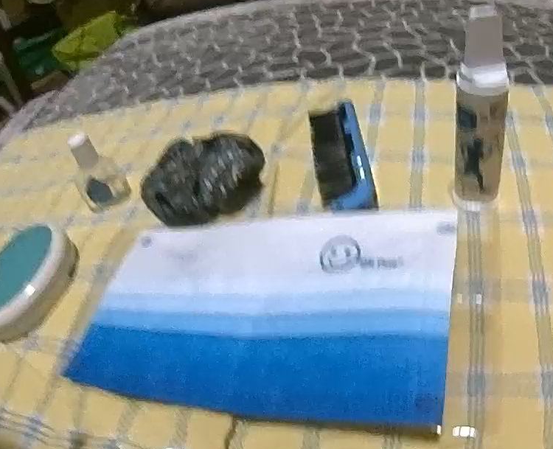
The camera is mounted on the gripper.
Need depth of the small bottle near (x=96, y=175) from the camera. (in cm) Answer in a sentence.

The z-distance from the camera to the small bottle near (x=96, y=175) is 28 cm.

The spot near (x=280, y=316) vs the surface at (x=520, y=71), which is nearer the lens? Answer in a sentence.

Looking at the spot near (x=280, y=316) and the surface at (x=520, y=71), the camera sits closer to the spot near (x=280, y=316).

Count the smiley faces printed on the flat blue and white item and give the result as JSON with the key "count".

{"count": 1}

In three-dimensional space, how far apart are the surface at (x=256, y=147) and the spot near (x=280, y=316)? (in cm) Answer in a sentence.

In the real scene, the surface at (x=256, y=147) and the spot near (x=280, y=316) are separated by 12 cm, point to point.

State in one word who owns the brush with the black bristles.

Unknown

Based on this photo, what's the distance between the case near (x=24, y=281) and the brush near (x=342, y=157)? (in cm) Answer in a sentence.

The case near (x=24, y=281) and the brush near (x=342, y=157) sit about 19 cm from each other.

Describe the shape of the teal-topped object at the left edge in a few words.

Round and flat, like a disc

